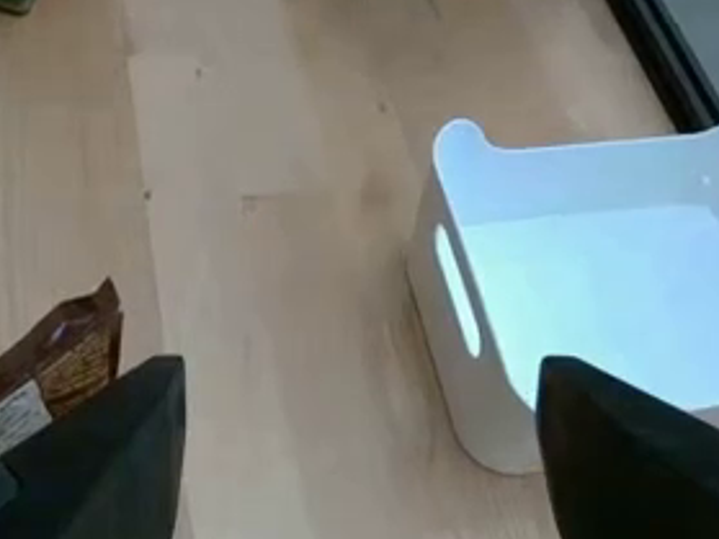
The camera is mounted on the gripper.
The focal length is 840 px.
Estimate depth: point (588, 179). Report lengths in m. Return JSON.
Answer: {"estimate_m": 0.411}
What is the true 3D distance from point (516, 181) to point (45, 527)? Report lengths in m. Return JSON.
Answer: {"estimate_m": 0.356}
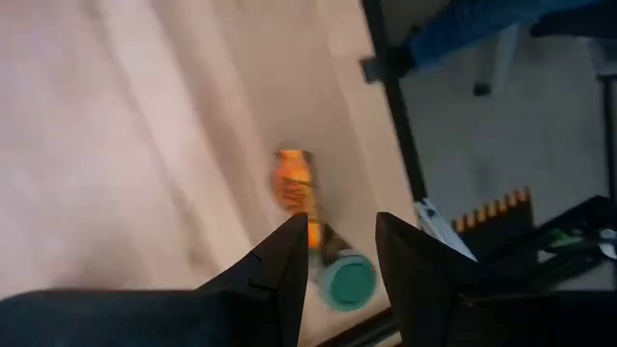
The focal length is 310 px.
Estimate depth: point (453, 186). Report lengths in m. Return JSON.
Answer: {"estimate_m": 1.350}
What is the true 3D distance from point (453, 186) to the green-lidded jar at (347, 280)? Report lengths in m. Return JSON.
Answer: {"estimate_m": 1.275}
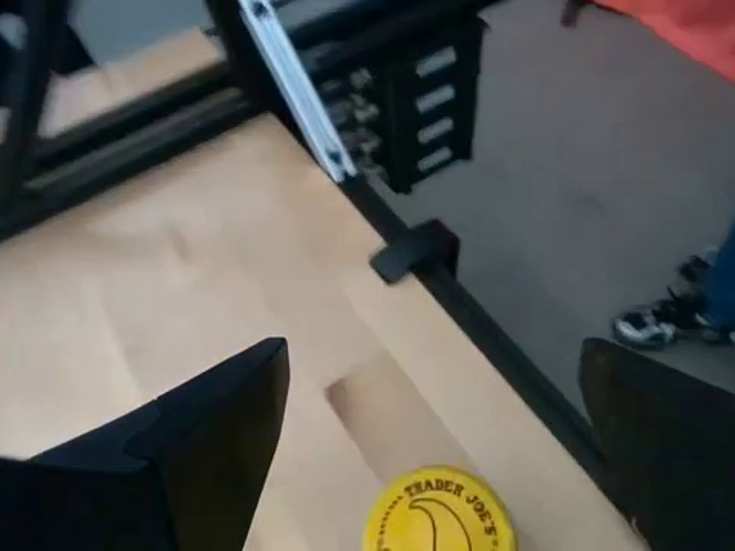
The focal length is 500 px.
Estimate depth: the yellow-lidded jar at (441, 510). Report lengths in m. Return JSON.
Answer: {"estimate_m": 0.154}
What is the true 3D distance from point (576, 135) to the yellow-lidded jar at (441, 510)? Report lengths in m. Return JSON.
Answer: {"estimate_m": 1.527}
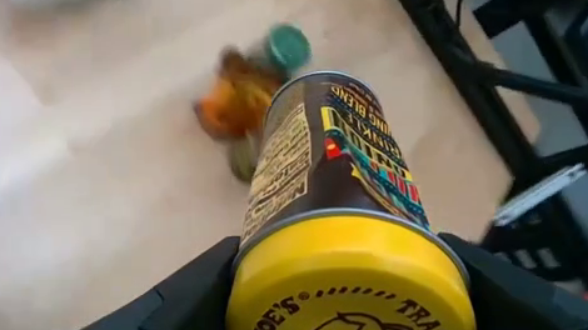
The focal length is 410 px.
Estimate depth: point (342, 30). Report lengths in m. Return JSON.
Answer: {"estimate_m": 0.584}
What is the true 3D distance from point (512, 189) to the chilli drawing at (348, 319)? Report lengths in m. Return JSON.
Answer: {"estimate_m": 0.743}
